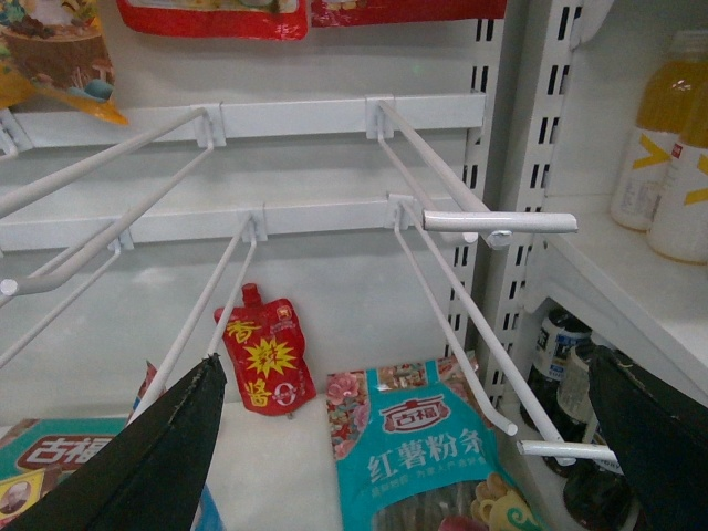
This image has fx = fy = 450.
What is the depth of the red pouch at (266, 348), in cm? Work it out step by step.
Physical span ≈ 8.9 cm
Edges: (232, 359), (304, 337)
Span in the image = sqrt((304 - 232)^2 + (359 - 337)^2) = 75 px
Depth = focal length * physical span / span in the image = 450 * 8.9 / 75 = 53.4 cm
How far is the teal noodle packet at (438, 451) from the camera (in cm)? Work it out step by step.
Physical span ≈ 17.3 cm
Edges: (337, 466), (496, 444)
Span in the image = sqrt((496 - 337)^2 + (466 - 444)^2) = 161 px
Depth = focal length * physical span / span in the image = 450 * 17.3 / 161 = 48.4 cm
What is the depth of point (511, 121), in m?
0.487
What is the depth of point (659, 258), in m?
0.413
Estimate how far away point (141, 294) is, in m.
0.487
